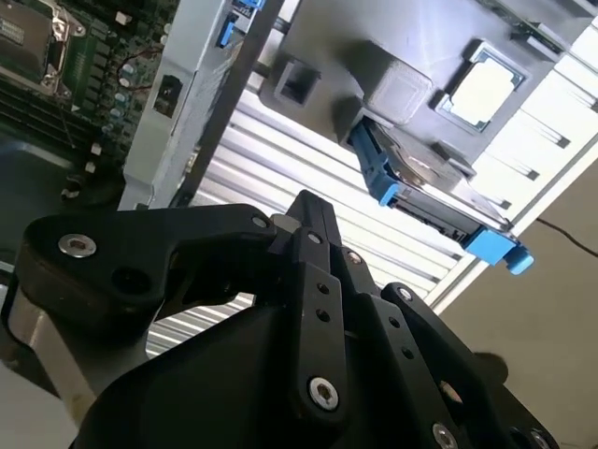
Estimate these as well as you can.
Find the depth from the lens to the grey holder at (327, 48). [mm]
316 millimeters
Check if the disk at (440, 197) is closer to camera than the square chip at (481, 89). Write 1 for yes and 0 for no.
1
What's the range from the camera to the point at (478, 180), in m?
0.385 meters
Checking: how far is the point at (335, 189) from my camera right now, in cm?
39.2 centimeters
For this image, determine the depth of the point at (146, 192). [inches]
8.6 inches
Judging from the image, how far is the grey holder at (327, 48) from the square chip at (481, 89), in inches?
5.4 inches
